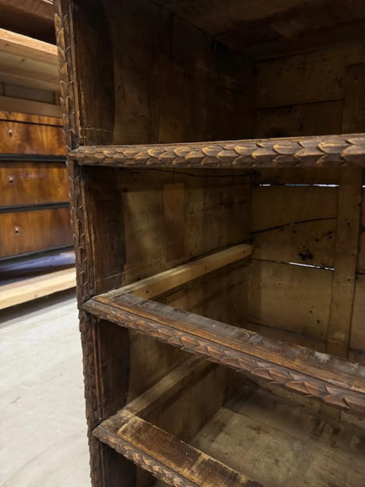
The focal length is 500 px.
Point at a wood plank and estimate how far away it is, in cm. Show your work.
Position in the image: (185, 272)
Opposite edges: (113, 296), (251, 248)
Span in the image = sqrt((251 - 113)**2 + (296 - 248)**2) = 146 px
Physical span ~ 27.0 cm
Depth = focal length * physical span / span in the image = 500 * 27.0 / 146 = 92.5 cm
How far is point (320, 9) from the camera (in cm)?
82.9
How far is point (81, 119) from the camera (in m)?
0.746
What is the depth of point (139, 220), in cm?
85.3
